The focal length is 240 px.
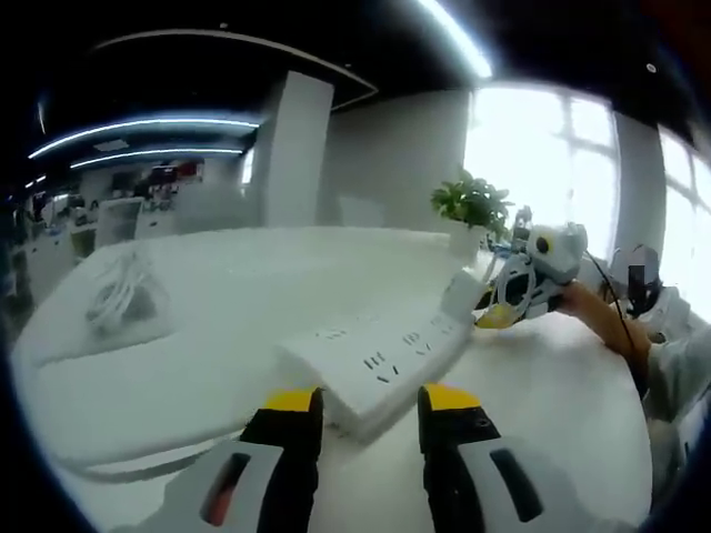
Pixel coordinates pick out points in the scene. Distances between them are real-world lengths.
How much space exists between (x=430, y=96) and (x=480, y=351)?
316.7cm

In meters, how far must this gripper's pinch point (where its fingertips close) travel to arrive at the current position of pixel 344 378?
0.016

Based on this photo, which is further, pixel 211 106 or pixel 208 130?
pixel 208 130

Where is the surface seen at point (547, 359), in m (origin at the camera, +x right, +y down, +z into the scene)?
(0.218, 0.096, 0.208)

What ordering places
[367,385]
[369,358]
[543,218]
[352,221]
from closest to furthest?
[367,385] < [369,358] < [352,221] < [543,218]

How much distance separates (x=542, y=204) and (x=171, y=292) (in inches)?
98.76

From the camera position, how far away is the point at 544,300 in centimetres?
23.0

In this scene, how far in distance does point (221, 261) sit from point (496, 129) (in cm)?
265.9

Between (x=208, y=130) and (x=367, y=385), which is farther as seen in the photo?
(x=208, y=130)

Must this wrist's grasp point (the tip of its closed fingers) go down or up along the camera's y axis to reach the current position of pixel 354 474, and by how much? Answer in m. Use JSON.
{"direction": "down", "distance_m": 0.053}

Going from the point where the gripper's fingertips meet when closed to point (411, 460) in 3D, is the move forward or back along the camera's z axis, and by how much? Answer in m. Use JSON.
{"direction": "back", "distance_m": 0.020}

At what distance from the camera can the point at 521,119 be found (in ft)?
5.148

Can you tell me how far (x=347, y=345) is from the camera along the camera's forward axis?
15.4 cm

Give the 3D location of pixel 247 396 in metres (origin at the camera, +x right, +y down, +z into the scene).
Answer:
(-0.080, 0.080, 0.132)

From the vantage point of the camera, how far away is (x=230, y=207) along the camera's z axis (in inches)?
36.51

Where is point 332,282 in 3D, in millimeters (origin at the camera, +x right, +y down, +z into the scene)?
(-51, 6, 376)

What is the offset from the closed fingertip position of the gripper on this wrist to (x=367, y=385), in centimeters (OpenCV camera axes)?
(0.4, 1.4, 0.9)

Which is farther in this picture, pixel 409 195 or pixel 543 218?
pixel 409 195

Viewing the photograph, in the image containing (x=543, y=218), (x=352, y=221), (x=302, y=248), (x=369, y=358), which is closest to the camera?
(x=369, y=358)

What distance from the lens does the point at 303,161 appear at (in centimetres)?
257.6

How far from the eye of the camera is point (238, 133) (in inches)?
136.40

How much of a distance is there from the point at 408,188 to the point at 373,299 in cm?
271.3

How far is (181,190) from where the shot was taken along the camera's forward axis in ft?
2.534

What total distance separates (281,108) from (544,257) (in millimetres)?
2953

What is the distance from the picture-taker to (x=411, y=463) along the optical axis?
0.335 ft

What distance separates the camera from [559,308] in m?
0.246

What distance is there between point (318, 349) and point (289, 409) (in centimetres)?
5.8
